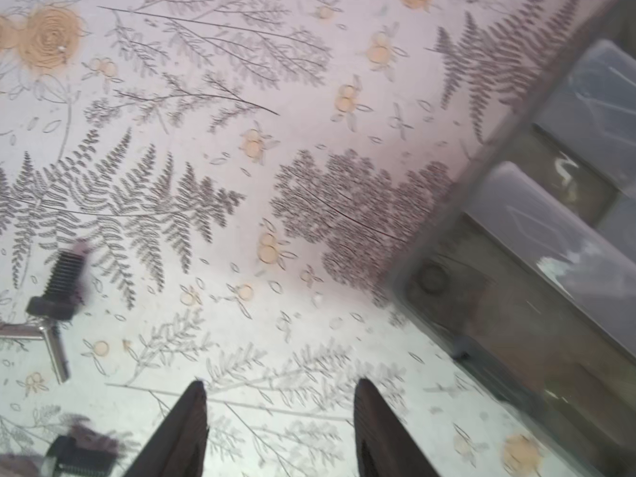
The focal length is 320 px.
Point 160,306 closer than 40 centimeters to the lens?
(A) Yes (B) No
A
